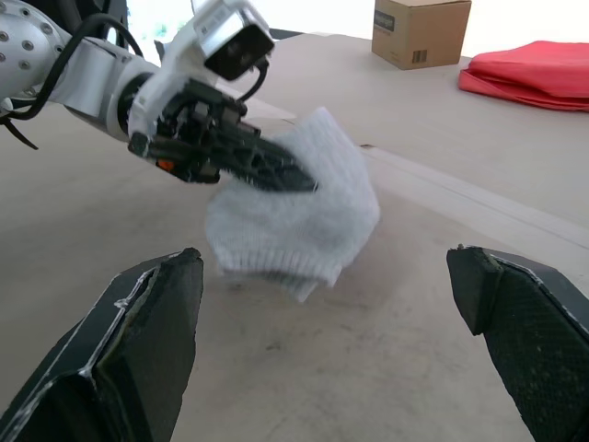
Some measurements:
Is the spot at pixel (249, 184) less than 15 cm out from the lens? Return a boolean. false
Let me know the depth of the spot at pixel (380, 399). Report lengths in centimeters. 16.7
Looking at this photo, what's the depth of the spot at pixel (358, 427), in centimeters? 15.8
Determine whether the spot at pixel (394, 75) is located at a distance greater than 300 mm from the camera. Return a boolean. true
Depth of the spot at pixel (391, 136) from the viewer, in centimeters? 39.0
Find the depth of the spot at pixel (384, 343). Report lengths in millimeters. 190
